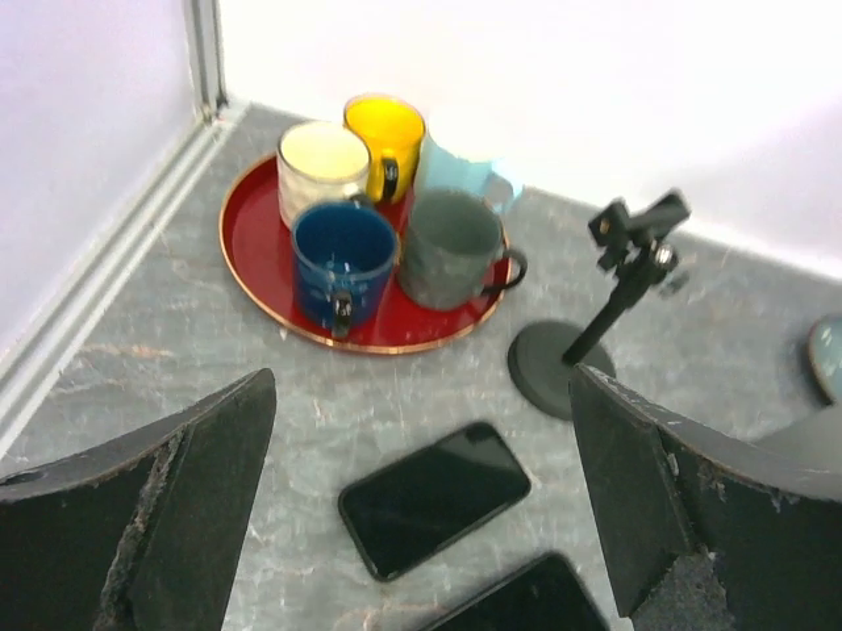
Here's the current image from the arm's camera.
### Measured from the camera's view, what's the offset of the black phone at column 434, row 496 from the phone stand at column 547, row 347 in left/right, up/down and forward/back?
4.4 inches left, 4.4 inches down, 4.1 inches back

### In the picture, would the phone stand at column 547, row 347 be moved right or left to get to the red tray at column 253, row 230?
Left

### Would the black phone at column 434, row 496 be too wide for fingers opened to 5 inches? Write 1 for yes and 0 for no.
0

### For reaching the phone stand at column 547, row 347, does the red tray at column 253, row 230 go up or down in the picture?
Down

